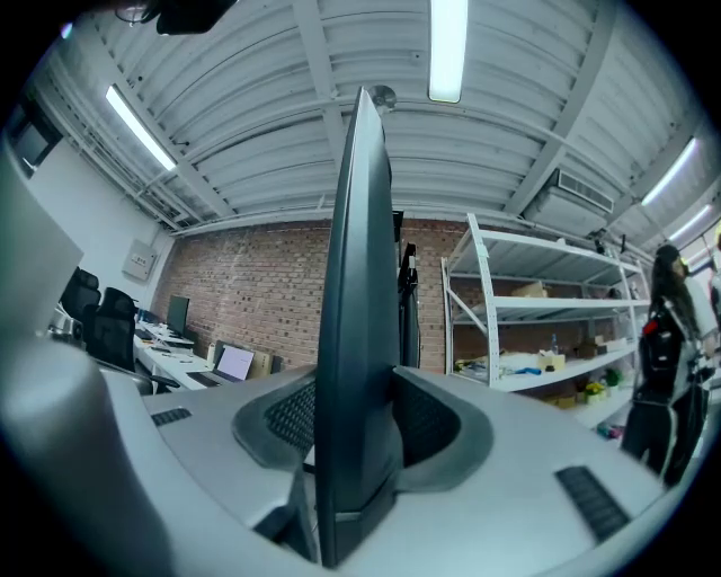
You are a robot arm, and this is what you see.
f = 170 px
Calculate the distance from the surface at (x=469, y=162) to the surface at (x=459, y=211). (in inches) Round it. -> approx. 20in
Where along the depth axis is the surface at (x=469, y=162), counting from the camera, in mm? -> approx. 1324mm
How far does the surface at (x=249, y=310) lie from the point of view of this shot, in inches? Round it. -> approx. 62in
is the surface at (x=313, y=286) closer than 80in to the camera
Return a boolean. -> true
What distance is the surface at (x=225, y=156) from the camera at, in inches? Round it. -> approx. 54in
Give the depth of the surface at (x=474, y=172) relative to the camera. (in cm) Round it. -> approx. 141cm
